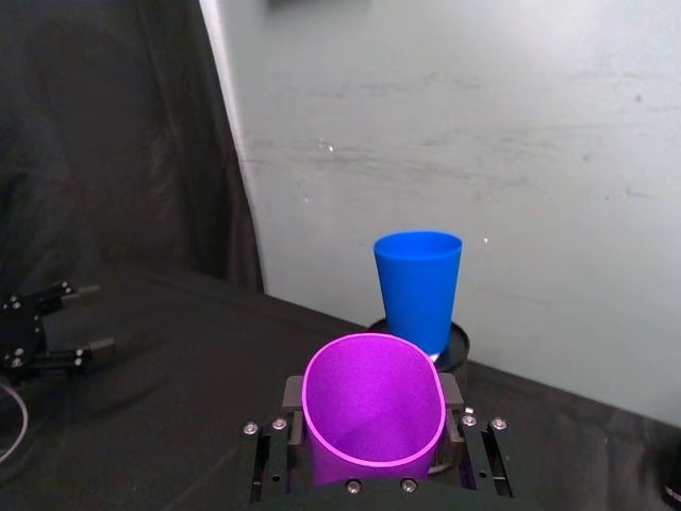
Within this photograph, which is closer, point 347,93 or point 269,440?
point 269,440

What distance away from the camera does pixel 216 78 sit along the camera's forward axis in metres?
0.931

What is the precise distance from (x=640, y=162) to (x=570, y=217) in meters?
0.106

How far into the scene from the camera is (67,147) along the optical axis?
0.750 m

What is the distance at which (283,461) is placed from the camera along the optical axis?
125 millimetres

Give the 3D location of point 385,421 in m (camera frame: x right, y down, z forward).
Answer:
(0.019, 0.069, 0.174)

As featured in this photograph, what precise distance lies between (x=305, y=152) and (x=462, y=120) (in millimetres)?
353

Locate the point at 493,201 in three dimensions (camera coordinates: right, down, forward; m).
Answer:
(0.240, -0.086, 0.653)

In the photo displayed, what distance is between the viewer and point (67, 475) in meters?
0.351

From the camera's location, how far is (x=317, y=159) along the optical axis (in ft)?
2.837

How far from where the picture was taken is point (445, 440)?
0.144 metres

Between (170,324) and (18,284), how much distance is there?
374mm

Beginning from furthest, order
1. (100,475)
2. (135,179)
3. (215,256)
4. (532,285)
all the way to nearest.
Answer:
(215,256) > (135,179) > (532,285) > (100,475)

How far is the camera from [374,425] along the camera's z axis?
0.578ft

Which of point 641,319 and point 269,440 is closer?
point 269,440

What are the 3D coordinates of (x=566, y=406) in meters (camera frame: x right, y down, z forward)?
(0.207, 0.137, 0.379)

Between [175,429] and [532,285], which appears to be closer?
[175,429]

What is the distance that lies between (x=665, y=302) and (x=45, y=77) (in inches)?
40.04

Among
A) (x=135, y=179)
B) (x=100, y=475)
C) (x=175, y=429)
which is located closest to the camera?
(x=100, y=475)

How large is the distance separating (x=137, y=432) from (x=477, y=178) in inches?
22.24

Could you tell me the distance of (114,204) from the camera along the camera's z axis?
821 millimetres

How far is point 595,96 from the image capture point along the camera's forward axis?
1.707 feet

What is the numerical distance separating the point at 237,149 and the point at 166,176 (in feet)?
0.636
